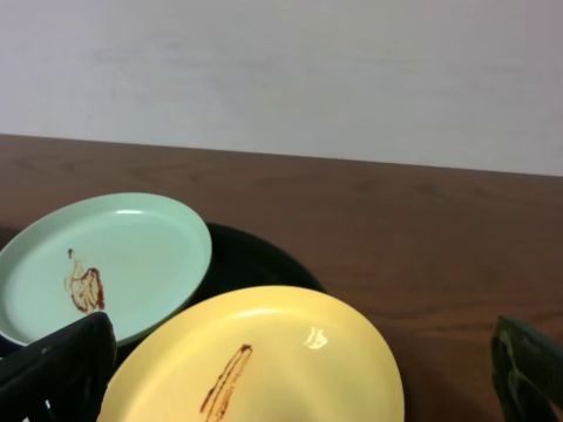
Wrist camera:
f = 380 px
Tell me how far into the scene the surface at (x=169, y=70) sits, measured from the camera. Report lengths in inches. 22.6 inches
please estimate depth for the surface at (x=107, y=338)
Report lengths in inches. 3.7 inches
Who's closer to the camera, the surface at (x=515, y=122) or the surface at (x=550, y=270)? The surface at (x=550, y=270)
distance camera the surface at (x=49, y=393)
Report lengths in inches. 3.0 inches
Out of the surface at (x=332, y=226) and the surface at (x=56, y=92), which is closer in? The surface at (x=332, y=226)
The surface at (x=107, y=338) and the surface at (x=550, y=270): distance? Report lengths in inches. 16.4 inches
